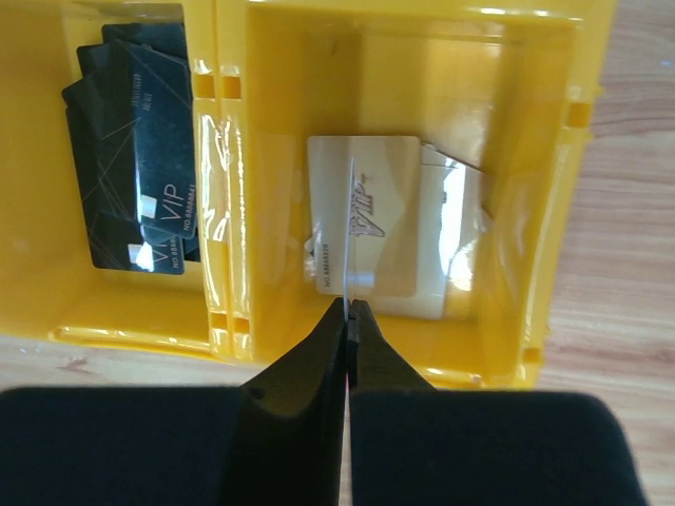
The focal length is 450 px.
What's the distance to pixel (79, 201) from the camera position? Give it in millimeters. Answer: 247 mm
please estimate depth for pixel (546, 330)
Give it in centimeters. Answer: 16.3 cm
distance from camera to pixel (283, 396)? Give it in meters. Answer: 0.073 m
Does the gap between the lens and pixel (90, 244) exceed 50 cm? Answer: No
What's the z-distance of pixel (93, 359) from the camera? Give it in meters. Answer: 0.308 m
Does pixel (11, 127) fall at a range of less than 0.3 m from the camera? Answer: Yes
